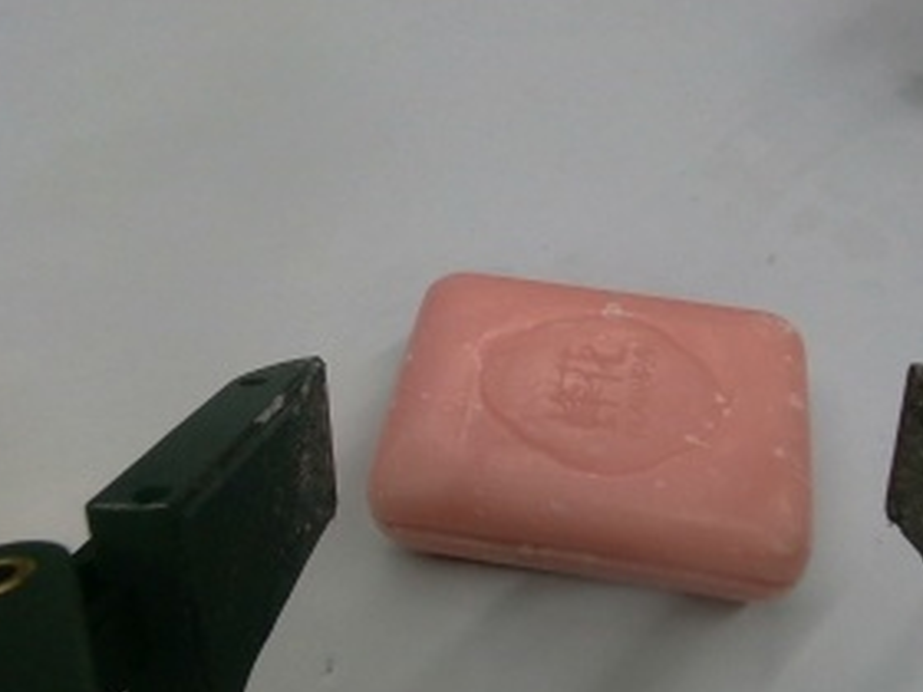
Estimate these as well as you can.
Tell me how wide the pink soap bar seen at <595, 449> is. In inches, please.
2 in
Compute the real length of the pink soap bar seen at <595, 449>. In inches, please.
3 in
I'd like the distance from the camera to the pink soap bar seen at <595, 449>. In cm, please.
12 cm
